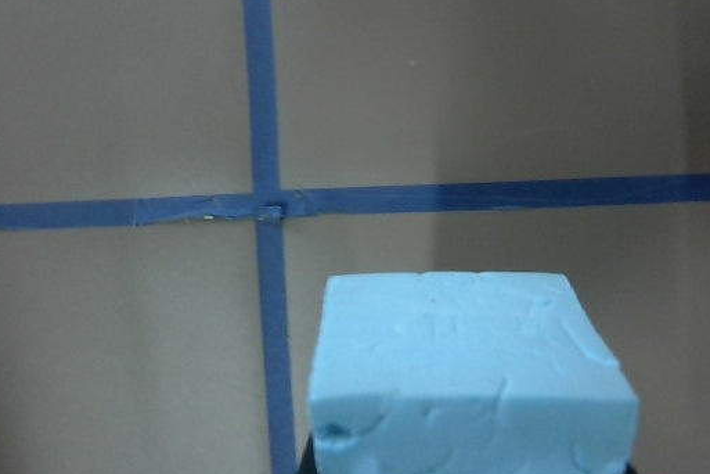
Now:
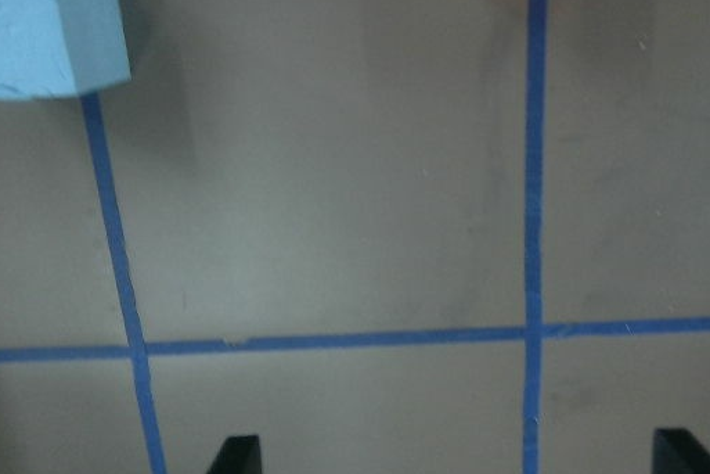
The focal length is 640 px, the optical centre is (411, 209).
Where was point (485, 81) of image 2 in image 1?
out of view
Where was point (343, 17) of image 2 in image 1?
[671, 320]
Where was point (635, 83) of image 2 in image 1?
out of view
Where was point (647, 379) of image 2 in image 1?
out of view
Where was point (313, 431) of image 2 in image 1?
out of view
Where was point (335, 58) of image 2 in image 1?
[653, 376]
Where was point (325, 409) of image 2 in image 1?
out of view
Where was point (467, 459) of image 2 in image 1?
out of view
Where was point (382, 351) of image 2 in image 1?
out of view
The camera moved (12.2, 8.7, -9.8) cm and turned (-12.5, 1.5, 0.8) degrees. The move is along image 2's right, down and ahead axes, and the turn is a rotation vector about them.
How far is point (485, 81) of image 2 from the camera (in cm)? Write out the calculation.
In image 1: out of view, so can't triangulate
Depth by eye ≈ 34.2 cm
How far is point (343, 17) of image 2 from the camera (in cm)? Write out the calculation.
In image 1: (671, 320)
Lens distortion: small
Without the rotation = (671, 320) rotated by (12.5, -1.5, -0.8) degrees = (649, 175)
Shift in x = 649 − 343 = 306 px
Pixels from centre = 649 − 411 = 238 px
Depth = (focal length × move right − pixels from centre × move ahead) ÷ shift = (640 × 12.2 − 238 × (-9.8)) ÷ 306 = (7808 − (-2332.4)) ÷ 306 = 10140.4 ÷ 306 = 33.1 cm
